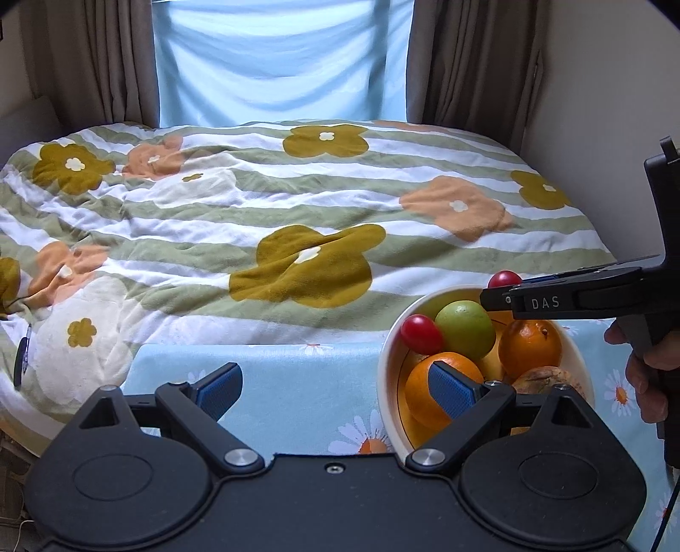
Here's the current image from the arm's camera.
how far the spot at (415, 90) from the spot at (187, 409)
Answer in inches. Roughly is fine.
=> roughly 57 in
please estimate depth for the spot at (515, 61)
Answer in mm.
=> roughly 910 mm
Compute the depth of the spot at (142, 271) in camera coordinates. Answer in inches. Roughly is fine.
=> roughly 23 in
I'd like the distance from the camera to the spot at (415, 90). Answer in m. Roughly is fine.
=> roughly 1.12 m
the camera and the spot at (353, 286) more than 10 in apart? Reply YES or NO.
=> YES
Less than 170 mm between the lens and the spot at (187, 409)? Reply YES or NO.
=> YES
